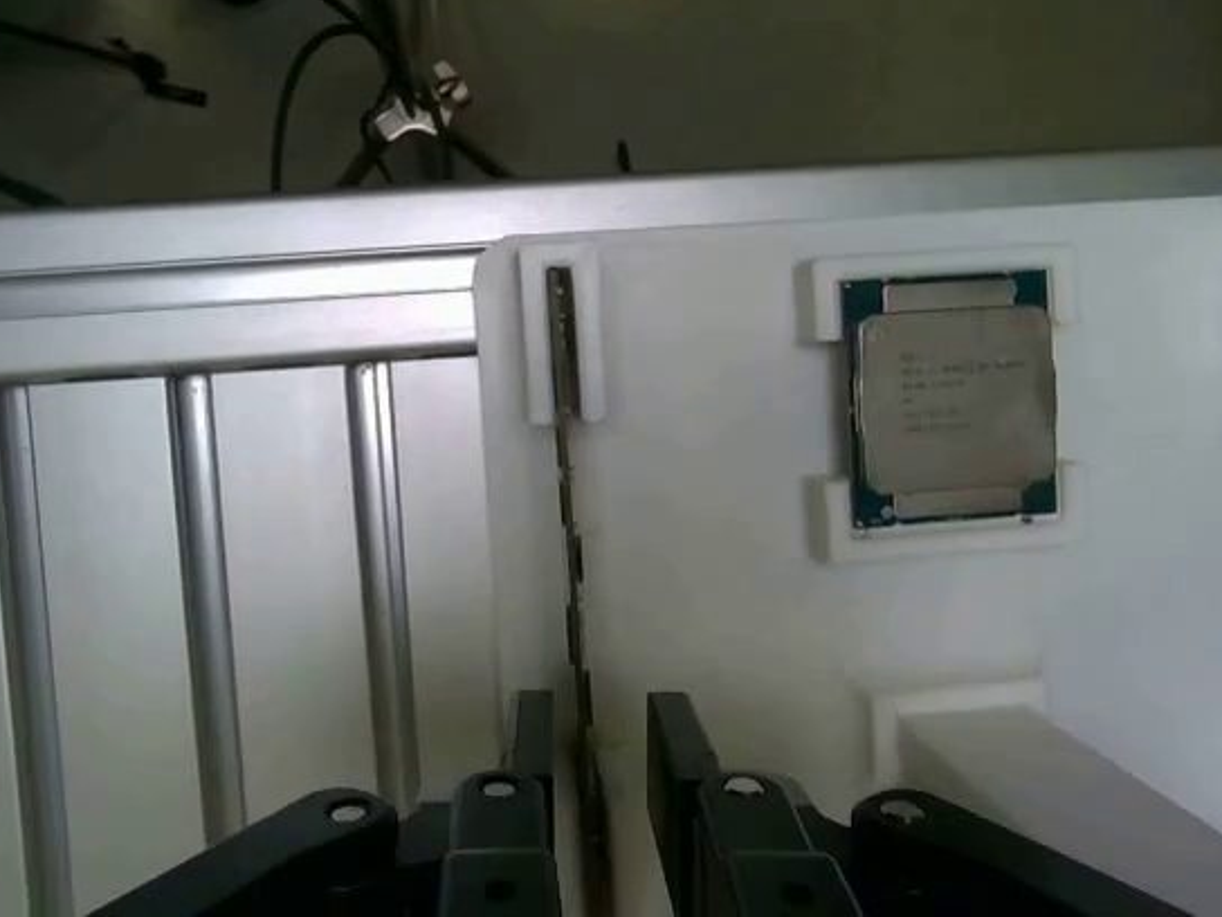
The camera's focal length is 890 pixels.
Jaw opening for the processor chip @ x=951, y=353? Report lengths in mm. I'd put it at 43mm.
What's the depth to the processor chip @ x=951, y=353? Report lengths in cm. Looks like 18.2cm.
